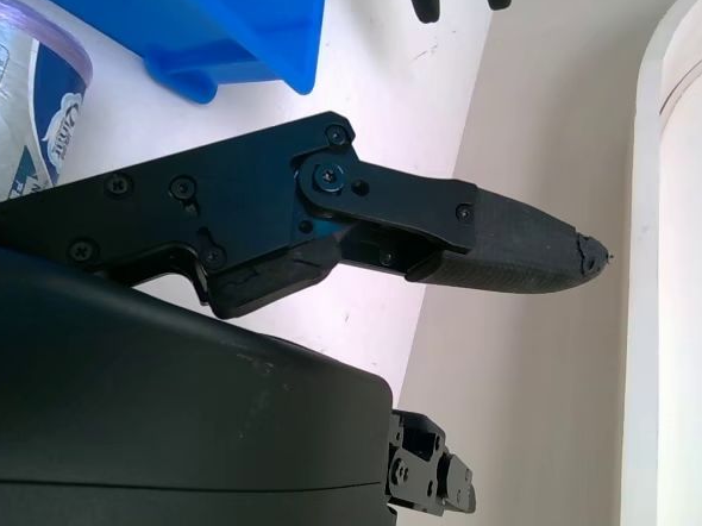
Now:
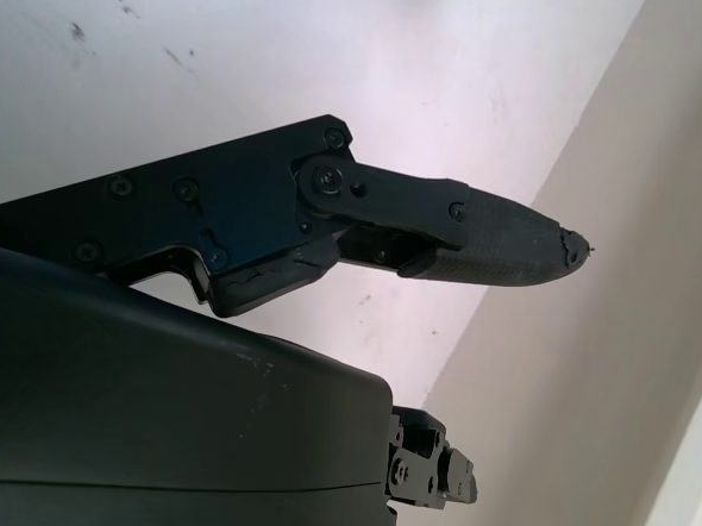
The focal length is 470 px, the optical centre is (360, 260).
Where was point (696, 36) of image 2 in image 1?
[519, 133]
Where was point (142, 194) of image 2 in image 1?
on the gripper
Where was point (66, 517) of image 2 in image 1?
on the gripper
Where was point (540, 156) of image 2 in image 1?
hidden
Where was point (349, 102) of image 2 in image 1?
hidden
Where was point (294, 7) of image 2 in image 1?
hidden
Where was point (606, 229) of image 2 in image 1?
[496, 304]
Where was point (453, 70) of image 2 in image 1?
hidden
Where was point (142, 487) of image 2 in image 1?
on the gripper
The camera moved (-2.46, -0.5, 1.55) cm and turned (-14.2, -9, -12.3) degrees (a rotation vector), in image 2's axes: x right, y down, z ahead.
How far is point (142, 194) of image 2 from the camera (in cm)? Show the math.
Same point in image 1: it moves with the camera, so can't triangulate
Depth ≈ 7.1 cm
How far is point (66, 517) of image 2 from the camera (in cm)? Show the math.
Same point in image 1: it moves with the camera, so can't triangulate
Depth ≈ 5.0 cm
